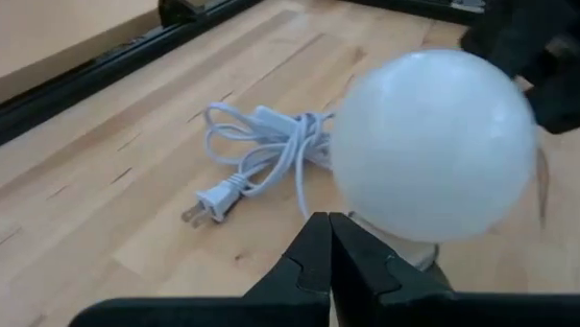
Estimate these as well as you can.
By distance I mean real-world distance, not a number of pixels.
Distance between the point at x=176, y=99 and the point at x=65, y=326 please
24 cm.

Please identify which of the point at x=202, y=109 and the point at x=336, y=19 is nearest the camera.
The point at x=202, y=109.

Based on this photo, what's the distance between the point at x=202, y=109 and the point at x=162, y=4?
23 cm.

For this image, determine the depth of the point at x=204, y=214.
26 cm.

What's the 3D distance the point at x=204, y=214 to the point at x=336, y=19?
39 cm.

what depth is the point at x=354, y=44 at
45 cm.

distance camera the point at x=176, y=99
37 cm.

